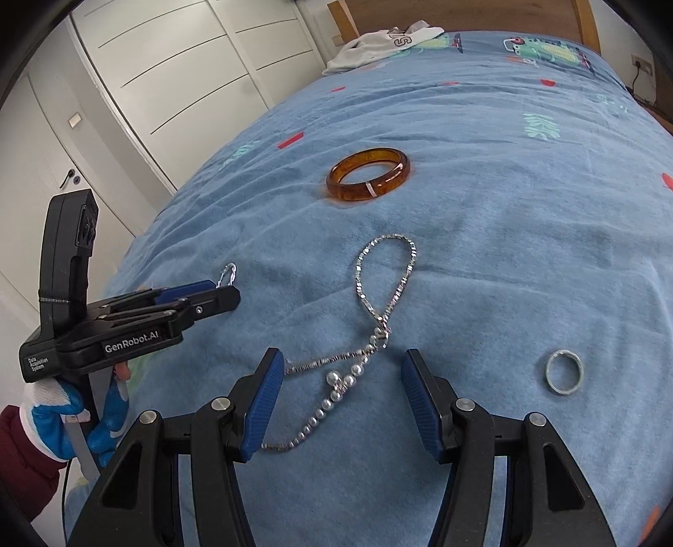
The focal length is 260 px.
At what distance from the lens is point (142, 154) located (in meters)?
0.718

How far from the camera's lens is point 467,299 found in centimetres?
11.8

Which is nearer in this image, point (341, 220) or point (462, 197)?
point (462, 197)

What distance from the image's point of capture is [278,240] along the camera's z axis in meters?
0.204

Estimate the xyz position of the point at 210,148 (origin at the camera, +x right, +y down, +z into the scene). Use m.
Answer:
(-0.617, -0.652, 0.978)

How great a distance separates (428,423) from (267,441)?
0.088 metres

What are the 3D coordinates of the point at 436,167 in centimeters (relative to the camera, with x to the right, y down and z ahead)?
(7.7, -9.8, 18.7)

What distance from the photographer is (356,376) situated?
0.391 ft

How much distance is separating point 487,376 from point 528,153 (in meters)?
0.202

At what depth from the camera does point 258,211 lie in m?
0.247

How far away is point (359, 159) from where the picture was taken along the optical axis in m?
0.229

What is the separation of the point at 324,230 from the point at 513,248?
0.130 m

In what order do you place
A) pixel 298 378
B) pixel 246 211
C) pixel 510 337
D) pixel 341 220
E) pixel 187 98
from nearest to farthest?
1. pixel 510 337
2. pixel 298 378
3. pixel 341 220
4. pixel 246 211
5. pixel 187 98

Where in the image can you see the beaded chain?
[382,326]

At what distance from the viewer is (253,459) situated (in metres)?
0.113

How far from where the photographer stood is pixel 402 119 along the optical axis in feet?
0.890

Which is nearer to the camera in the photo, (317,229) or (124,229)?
(317,229)

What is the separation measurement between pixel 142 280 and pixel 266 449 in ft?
1.088
